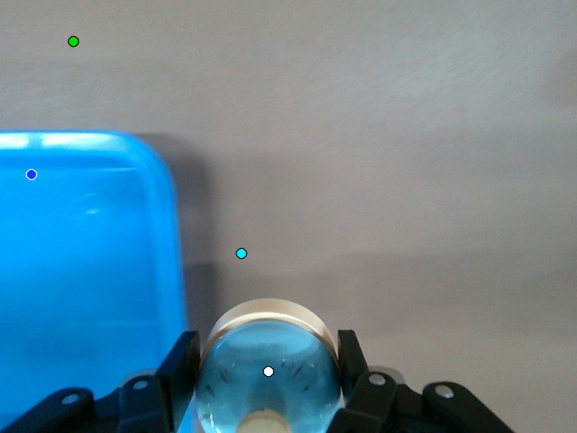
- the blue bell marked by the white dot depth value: 0.125 metres.
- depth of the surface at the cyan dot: 0.244 metres.
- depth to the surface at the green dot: 0.211 metres.
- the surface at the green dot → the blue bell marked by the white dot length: 0.222 metres.
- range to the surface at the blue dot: 0.226 metres.
